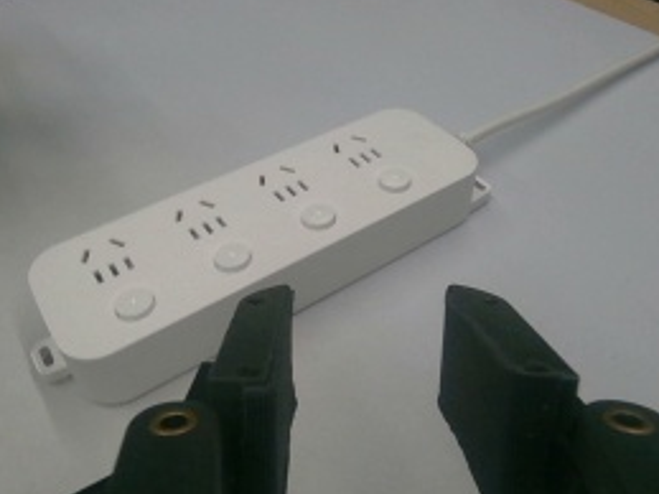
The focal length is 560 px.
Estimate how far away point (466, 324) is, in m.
0.088
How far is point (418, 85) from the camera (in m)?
0.364
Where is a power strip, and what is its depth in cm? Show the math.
Position in the image: (304, 220)
Opposite edges: (33, 353), (459, 140)
Apparent size = √((459 - 33)² + (353 - 140)²) = 476 px
True size ≈ 21.6 cm
Distance from the camera = focal length × true size / apparent size = 560 × 21.6 / 476 = 25.4 cm
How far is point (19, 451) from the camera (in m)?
0.205
